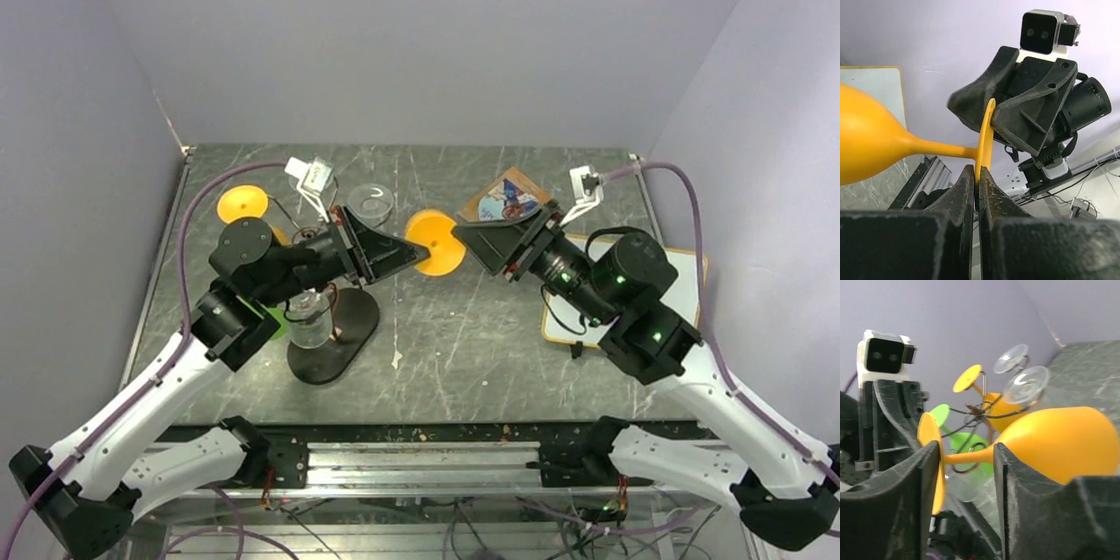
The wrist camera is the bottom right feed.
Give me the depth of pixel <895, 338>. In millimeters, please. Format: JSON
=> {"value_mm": 259}
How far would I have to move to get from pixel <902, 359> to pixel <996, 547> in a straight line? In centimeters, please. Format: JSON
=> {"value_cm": 24.4}
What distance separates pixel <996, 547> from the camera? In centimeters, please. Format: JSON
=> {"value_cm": 8.1}
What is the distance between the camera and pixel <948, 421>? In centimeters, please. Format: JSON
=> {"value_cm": 81.7}
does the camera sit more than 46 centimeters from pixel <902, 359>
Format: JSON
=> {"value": false}
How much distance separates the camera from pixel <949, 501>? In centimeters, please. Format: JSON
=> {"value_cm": 80.0}
